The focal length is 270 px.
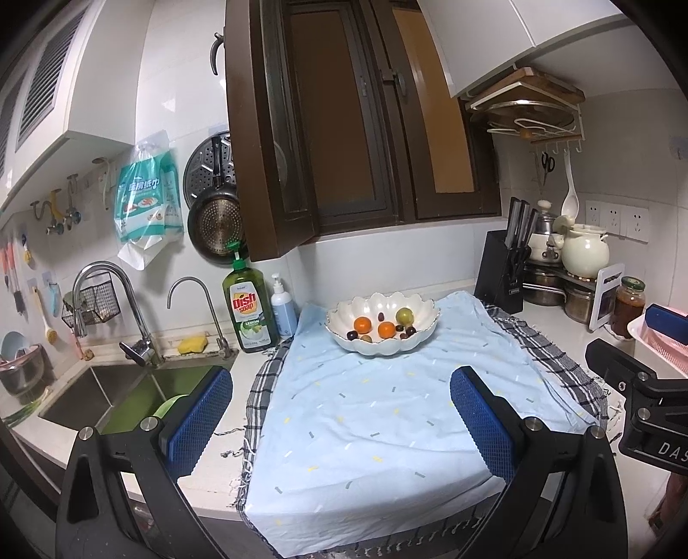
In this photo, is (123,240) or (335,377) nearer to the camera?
(335,377)

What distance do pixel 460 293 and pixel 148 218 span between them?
0.951 m

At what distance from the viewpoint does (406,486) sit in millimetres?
256

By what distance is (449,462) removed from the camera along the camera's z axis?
276mm

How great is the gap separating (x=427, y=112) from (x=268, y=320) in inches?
32.87

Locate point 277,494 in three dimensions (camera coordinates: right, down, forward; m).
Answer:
(-0.089, 0.287, 0.260)

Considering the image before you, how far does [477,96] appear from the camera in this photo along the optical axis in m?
0.565

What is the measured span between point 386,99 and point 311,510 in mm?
1006

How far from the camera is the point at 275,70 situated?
53.9cm

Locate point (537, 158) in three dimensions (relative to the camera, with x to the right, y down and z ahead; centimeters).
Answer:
(63.7, -40.7, 63.2)

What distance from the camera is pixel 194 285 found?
2.380 ft

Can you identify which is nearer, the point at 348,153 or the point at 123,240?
the point at 123,240

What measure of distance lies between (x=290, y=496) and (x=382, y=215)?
32.45 inches

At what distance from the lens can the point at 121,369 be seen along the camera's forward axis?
2.113 ft

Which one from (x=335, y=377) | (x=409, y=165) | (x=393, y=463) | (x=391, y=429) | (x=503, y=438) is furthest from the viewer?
(x=409, y=165)

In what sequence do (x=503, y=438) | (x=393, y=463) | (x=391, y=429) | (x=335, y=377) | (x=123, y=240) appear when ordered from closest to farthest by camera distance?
(x=503, y=438)
(x=393, y=463)
(x=391, y=429)
(x=335, y=377)
(x=123, y=240)

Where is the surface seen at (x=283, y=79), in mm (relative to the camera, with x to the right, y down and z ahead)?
(-165, -562, 569)

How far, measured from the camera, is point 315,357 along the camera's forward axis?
0.607 metres

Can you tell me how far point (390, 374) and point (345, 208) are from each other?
57.2 centimetres

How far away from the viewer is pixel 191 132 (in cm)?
60.2

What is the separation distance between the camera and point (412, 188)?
2.601 ft

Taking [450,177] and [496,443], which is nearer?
[496,443]

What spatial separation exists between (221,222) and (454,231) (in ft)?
2.247
